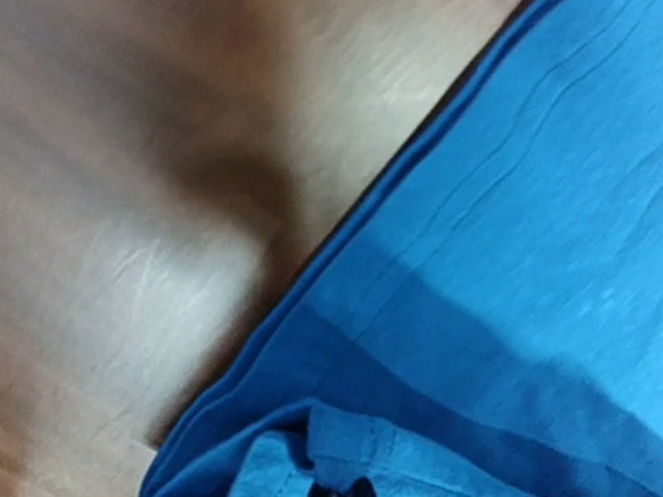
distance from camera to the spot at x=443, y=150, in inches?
About 4.6 inches from the camera.
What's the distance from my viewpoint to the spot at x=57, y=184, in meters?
0.108 meters or so.
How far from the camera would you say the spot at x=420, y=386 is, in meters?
It's about 0.142 meters away.
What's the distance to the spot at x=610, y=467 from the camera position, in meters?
Estimated at 0.174 meters.
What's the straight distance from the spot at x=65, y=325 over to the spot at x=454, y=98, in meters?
Close to 0.107 meters.
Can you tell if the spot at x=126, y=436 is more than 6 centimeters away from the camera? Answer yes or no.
yes
